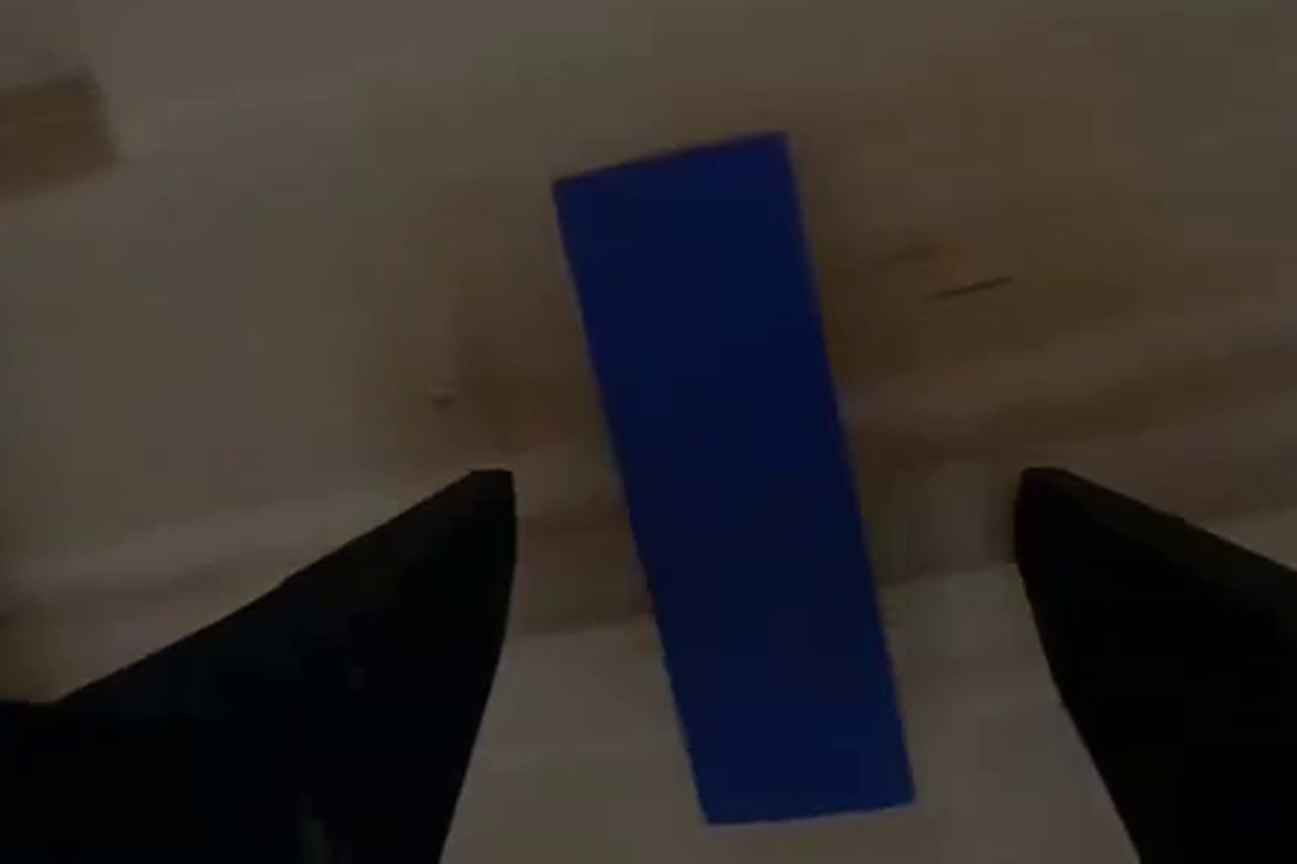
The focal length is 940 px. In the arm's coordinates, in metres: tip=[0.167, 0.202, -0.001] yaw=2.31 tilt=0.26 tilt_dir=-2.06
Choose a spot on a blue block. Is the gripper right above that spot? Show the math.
Blue block: pixel (729, 475)
Spot straight below the gripper: (769, 515)
Gap right in the image: about -0.005 m
Gap up in the image: about 0.005 m
Image right, in the arm's axes = (cos(yaw), sin(yaw)) = (cos(2.31), sin(2.31)) = (-0.674, 0.739)
Image up, in the arm's axes = (-sin(yaw), cos(yaw)) = (-0.739, -0.674)
Move = gap right * image right + gap up * image up = -0.005 * (-0.674, 0.739) + 0.005 * (-0.739, -0.674) = (0.000, -0.007) m
Goal = tip + move = (0.167, 0.202) + (0.000, -0.007) = (0.167, 0.195) m
Length of the move = sqrt(0.000^2 + (-0.007)^2) = 0.007 m
Lined up (within 0.02 m)? 0.007 < 0.02, so yes
